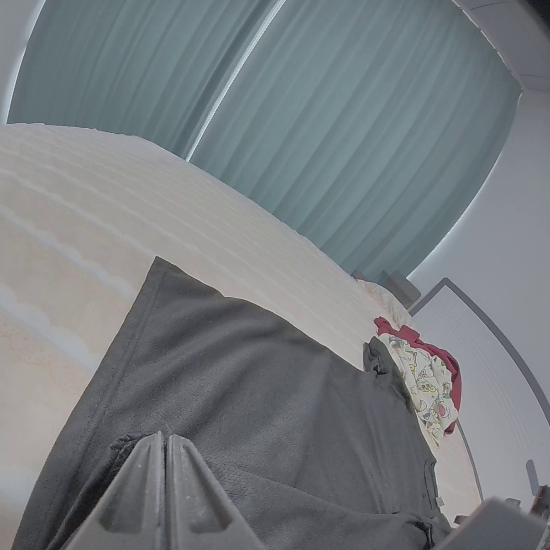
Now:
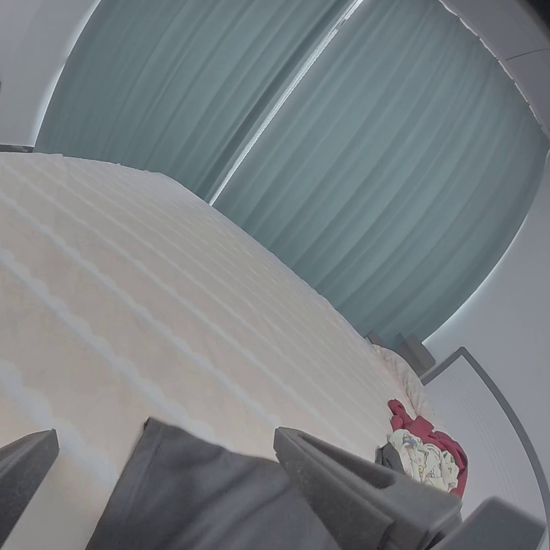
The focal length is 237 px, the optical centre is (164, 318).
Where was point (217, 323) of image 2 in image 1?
[200, 229]
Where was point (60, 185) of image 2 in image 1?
[51, 143]
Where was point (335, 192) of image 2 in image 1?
[306, 138]
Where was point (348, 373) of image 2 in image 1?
[329, 287]
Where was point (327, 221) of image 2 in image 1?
[300, 167]
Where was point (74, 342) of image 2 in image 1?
[90, 223]
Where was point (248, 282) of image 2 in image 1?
[226, 212]
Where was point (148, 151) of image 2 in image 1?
[120, 118]
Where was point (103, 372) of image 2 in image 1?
[115, 239]
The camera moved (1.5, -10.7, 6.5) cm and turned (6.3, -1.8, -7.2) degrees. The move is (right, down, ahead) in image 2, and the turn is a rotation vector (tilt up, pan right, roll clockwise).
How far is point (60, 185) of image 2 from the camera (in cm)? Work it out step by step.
Same point in image 1: (51, 143)
Lens distortion: too large to triangulate
Estimated depth ≈ 41.1 cm
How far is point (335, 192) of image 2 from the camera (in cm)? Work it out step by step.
Same point in image 1: (306, 138)
Lens distortion: too large to triangulate
Estimated depth ≈ 106.5 cm
